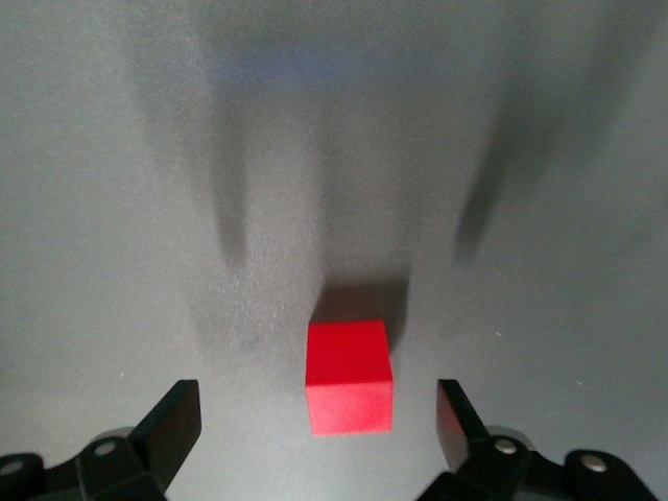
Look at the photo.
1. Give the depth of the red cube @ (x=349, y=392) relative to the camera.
It's 0.160 metres away.
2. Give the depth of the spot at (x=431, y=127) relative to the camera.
It's 0.142 metres away.
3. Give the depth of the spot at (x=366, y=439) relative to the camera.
It's 0.244 metres away.
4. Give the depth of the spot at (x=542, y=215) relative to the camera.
It's 0.162 metres away.
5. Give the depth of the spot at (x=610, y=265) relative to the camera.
It's 0.176 metres away.
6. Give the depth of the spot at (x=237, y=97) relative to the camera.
It's 0.134 metres away.
